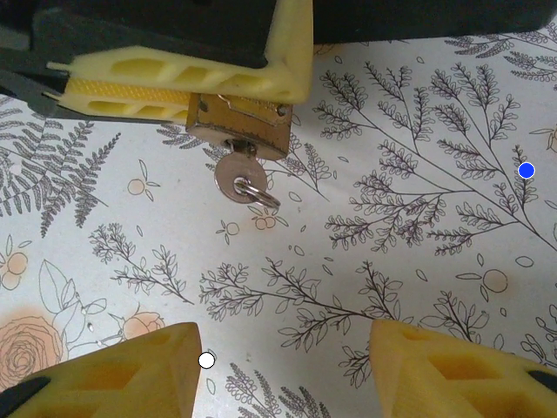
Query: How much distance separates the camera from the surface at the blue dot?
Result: 0.140 meters
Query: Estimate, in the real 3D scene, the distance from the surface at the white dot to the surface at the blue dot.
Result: 0.154 meters
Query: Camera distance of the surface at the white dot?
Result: 0.139 meters
